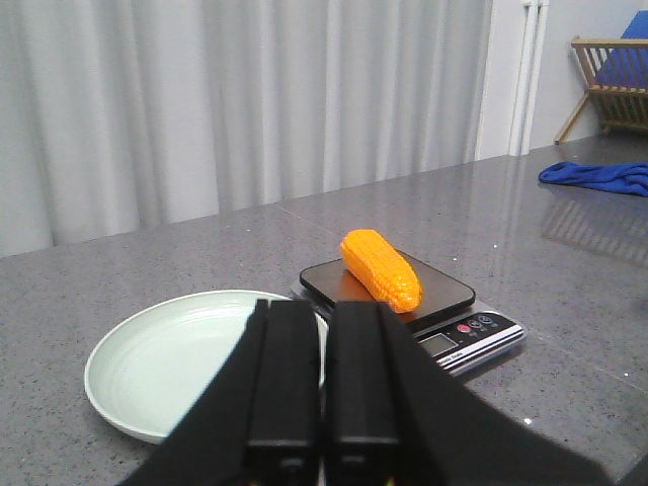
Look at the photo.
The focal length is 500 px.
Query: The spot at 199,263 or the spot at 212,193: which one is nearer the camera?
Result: the spot at 199,263
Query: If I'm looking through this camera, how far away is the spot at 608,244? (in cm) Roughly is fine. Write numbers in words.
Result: sixty-eight centimetres
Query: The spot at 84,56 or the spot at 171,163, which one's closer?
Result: the spot at 84,56
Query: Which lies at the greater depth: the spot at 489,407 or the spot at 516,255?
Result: the spot at 516,255
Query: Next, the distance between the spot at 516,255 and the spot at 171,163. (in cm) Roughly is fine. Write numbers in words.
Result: fifty-one centimetres
